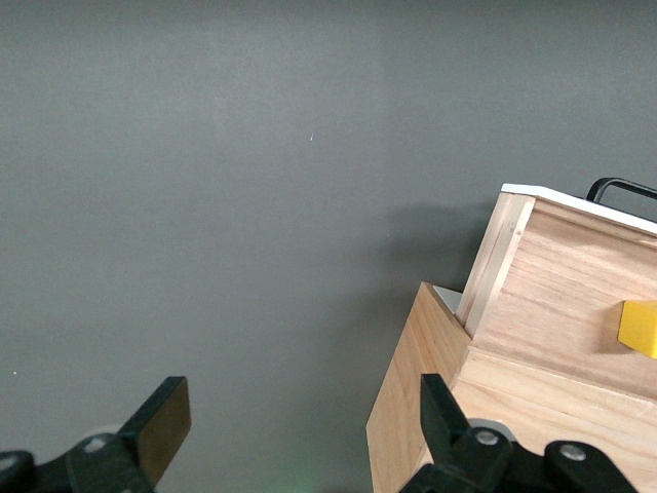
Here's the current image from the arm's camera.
- the black bar handle at (603,184) gripper-relative location (millimeters): right: 278, up: 108, forward: 236
- the cube-shaped block at (638,334) forward offset from the fingertips along the approach axis (millimeters): 259
- the cube-shaped block at (638,334) lateral side vs the fingertips: right
